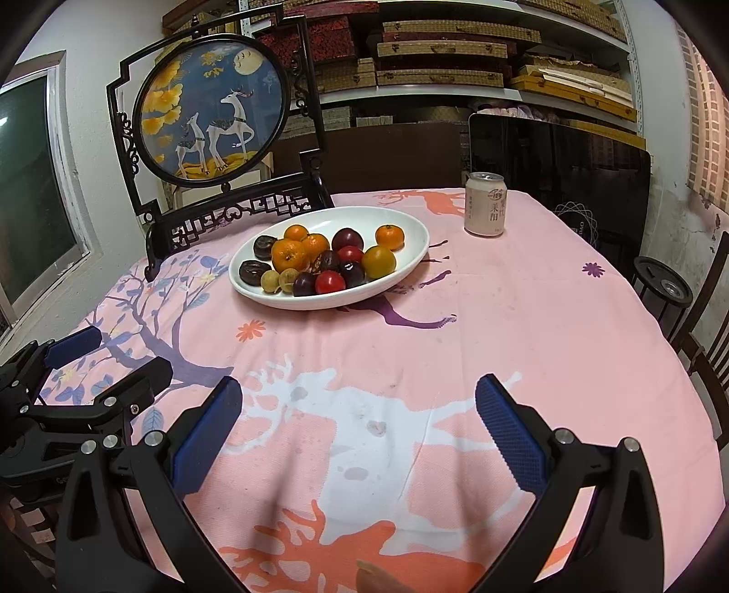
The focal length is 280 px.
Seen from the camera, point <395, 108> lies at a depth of one hundred three centimetres.
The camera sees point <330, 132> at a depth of one hundred six centimetres.
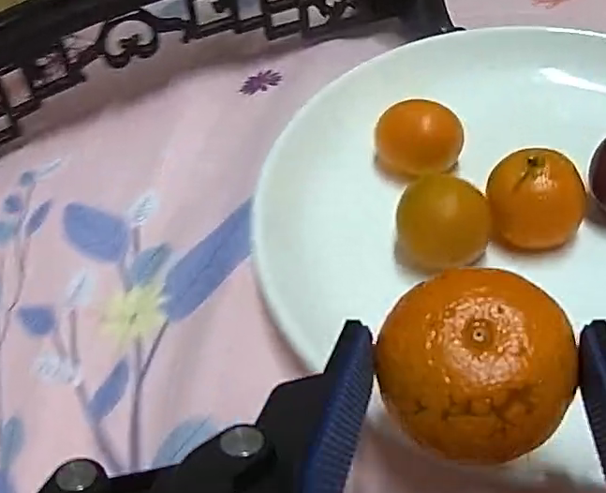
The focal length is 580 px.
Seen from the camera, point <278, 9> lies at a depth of thirty-five centimetres.
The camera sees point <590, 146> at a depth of twenty-six centimetres.
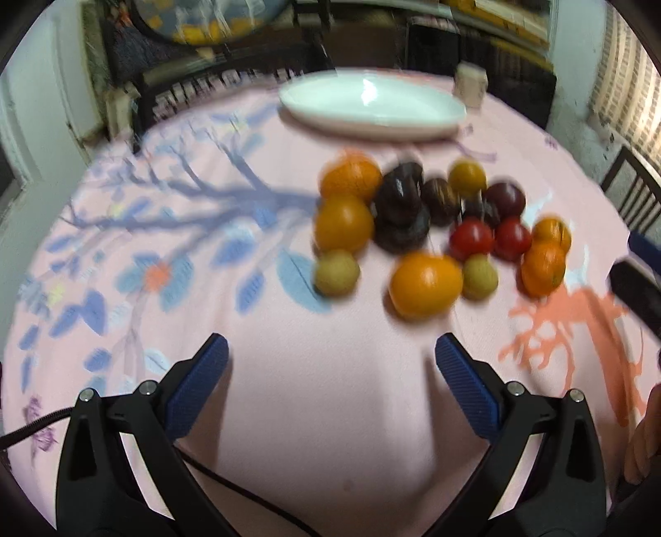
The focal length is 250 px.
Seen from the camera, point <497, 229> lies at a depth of sixteen centimetres.
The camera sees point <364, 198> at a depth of sixteen centimetres.
